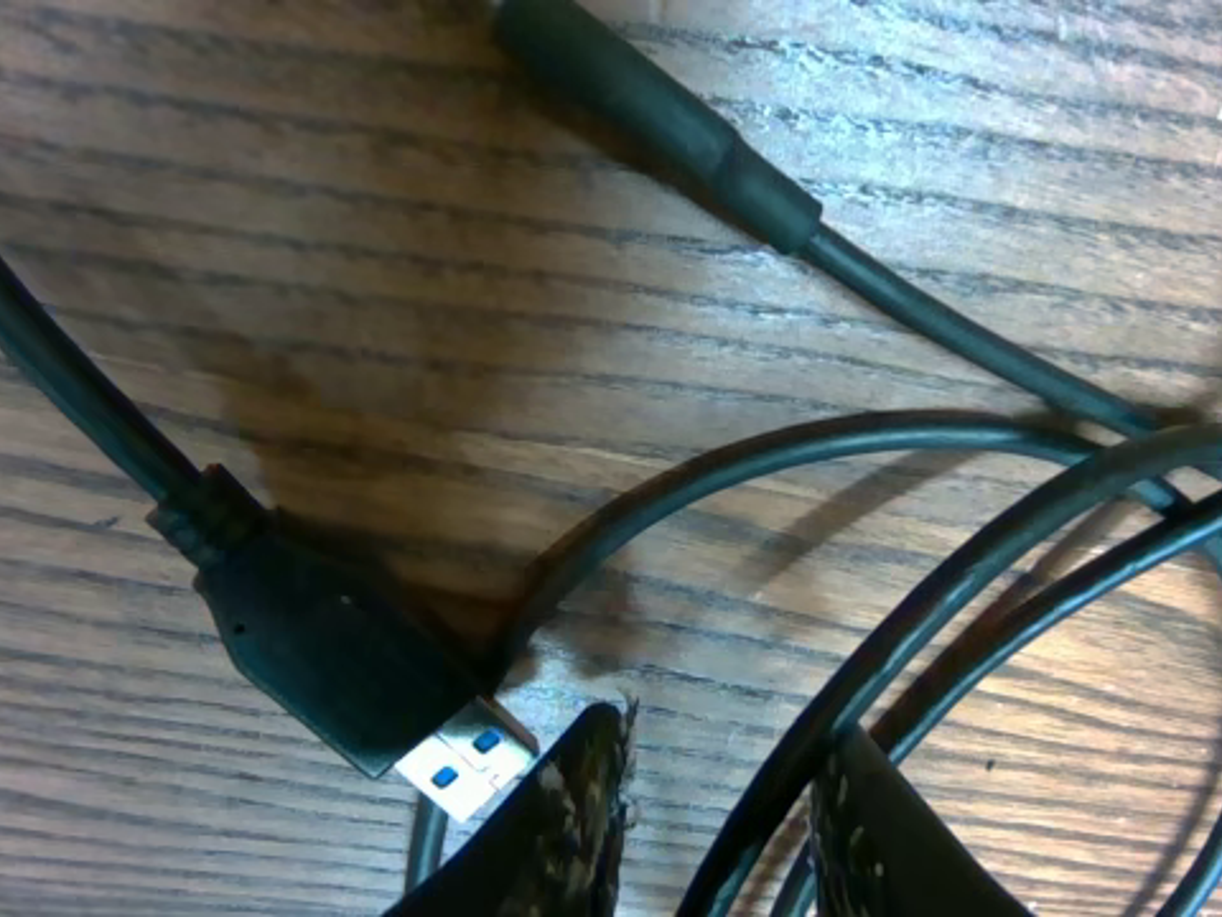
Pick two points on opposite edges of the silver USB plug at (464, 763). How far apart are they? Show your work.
Real span ≈ 1.3 cm
Edges: (426, 796), (516, 721)
Span in the image = √((516 − 426)² + (796 − 721)²) = 117 px
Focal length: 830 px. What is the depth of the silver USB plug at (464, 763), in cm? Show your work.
Distance = focal length × real span / span in the image = 830 × 1.3 / 117 = 9.2 cm
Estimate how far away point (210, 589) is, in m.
0.086
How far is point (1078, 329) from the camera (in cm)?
10.0
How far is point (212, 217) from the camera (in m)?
0.081
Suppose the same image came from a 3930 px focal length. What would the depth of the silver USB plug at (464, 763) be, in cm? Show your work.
Distance = focal length × real span / span in the image = 3930 × 1.3 / 117 = 43.7 cm
